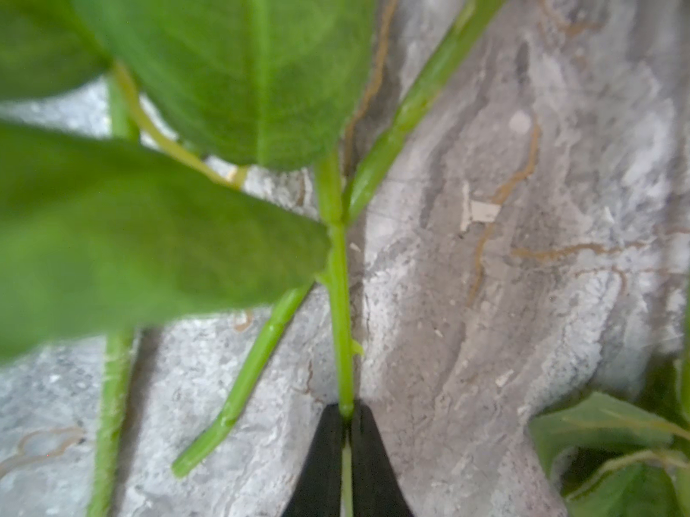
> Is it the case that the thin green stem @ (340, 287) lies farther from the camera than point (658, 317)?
no
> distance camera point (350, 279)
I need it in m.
0.077 m, roughly.
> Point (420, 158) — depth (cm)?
Maybe 6.7 cm.
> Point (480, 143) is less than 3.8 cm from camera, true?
no
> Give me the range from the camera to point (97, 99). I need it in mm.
Maybe 57 mm.
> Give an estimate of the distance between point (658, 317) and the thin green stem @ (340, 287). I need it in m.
Best guess: 0.111 m.
